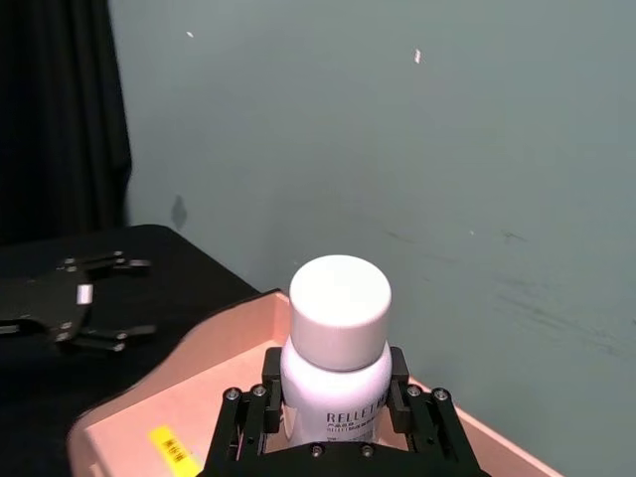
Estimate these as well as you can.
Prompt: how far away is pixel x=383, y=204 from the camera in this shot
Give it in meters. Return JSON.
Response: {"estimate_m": 0.442}

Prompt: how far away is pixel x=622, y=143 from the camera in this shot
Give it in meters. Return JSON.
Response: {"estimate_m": 0.283}

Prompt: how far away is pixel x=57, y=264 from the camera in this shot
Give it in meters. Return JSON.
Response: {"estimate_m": 0.634}

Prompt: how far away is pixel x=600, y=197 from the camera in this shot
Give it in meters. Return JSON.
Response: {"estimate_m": 0.298}

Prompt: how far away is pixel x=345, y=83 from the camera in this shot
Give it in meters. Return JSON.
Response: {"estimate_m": 0.445}

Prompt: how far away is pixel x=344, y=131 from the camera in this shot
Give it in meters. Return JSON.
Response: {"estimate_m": 0.460}

